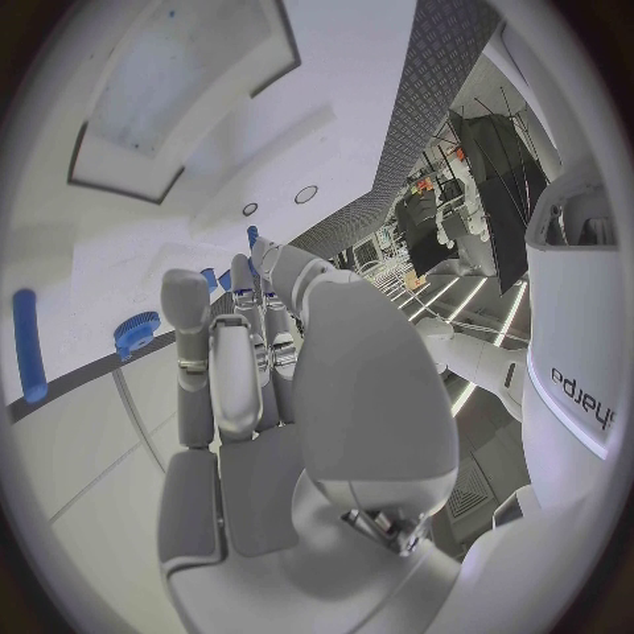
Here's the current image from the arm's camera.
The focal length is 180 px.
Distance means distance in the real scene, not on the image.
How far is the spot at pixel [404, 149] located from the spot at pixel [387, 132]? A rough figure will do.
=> 54 millimeters
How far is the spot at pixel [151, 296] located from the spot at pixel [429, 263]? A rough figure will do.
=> 2769 millimeters
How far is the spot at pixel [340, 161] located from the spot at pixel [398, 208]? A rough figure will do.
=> 1805 millimeters
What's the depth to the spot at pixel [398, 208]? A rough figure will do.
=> 1519 millimeters
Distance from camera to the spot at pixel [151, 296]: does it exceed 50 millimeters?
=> yes
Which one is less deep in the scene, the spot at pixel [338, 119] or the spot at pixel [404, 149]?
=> the spot at pixel [338, 119]
